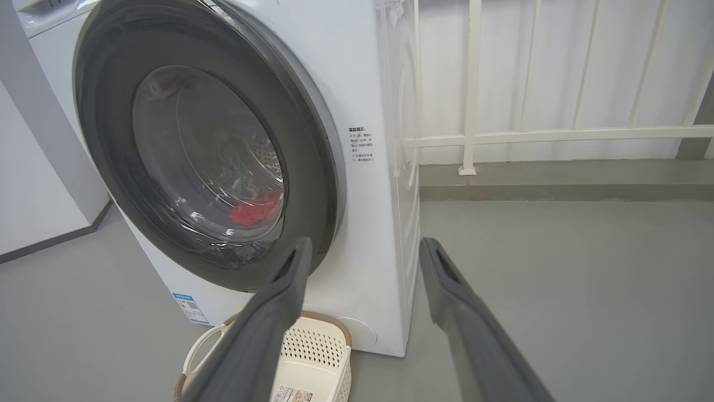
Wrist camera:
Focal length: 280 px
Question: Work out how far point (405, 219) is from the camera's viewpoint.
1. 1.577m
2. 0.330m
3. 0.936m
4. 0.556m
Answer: 4

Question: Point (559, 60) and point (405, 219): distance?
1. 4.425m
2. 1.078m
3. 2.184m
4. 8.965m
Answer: 2

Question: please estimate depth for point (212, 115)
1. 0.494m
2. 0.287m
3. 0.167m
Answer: 1

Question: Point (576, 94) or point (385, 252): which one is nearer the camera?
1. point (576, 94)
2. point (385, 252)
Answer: 2

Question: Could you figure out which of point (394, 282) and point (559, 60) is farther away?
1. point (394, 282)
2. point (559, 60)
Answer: 2

